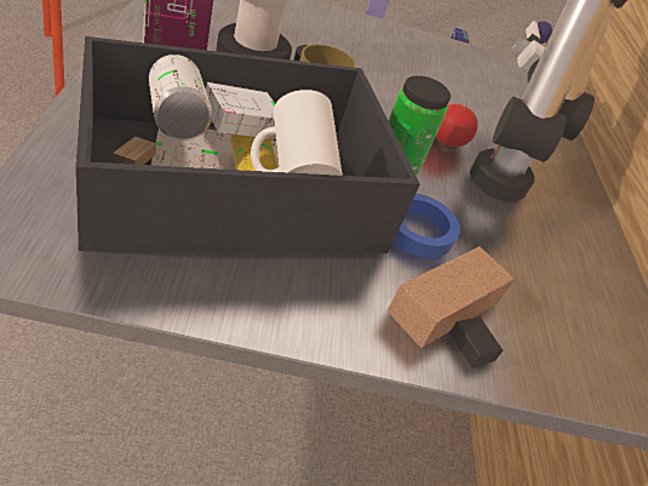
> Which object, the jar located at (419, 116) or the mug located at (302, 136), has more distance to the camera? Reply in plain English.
I'd go with the jar.
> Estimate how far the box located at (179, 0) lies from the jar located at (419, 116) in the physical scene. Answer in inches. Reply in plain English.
Best guess: 14.6 inches.
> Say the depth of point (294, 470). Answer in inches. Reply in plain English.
The camera is 46.9 inches from point (294, 470).
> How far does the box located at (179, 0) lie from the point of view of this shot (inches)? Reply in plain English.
Looks like 33.0 inches.
